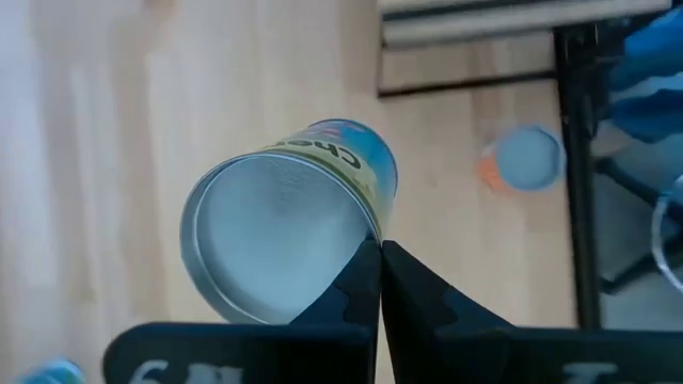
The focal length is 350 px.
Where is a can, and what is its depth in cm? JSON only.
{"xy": [523, 160], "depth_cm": 33.3}
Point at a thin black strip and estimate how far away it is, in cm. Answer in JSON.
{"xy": [487, 81], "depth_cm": 38.6}
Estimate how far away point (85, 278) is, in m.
0.42
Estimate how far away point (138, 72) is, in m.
0.41
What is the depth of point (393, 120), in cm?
39.4
